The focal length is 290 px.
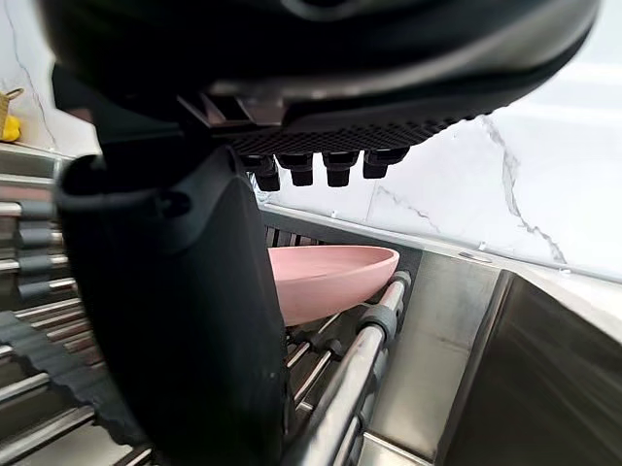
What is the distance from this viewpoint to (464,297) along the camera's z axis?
9.36 inches

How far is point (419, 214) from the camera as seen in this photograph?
0.410 metres

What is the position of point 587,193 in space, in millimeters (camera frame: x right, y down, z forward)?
(320, -51, 344)

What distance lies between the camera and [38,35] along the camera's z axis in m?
0.648

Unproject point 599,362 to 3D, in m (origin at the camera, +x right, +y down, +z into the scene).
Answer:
(0.114, 0.051, 0.116)

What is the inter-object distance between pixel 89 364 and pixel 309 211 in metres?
0.347

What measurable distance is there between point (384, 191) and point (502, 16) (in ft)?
1.278

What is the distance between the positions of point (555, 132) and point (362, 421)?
0.426 meters

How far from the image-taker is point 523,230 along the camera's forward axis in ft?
1.211

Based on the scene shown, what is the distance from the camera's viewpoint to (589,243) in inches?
13.66

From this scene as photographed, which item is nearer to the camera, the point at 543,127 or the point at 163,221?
the point at 163,221

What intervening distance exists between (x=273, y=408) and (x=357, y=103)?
6.8 centimetres

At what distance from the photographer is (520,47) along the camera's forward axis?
4.7 cm

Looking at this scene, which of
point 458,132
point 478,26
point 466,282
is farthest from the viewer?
point 458,132

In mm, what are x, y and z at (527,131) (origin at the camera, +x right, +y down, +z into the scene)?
(259, -130, 360)

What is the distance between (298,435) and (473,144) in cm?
41.2

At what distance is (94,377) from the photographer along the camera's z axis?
14.6cm

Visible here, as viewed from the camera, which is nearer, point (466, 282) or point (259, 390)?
point (259, 390)

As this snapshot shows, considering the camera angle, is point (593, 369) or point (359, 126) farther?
point (593, 369)

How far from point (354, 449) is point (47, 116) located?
0.910 meters

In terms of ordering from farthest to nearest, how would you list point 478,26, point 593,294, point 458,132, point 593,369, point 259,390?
point 458,132 > point 593,294 > point 593,369 > point 259,390 > point 478,26

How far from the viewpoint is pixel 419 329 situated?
252mm

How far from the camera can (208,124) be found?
59 mm
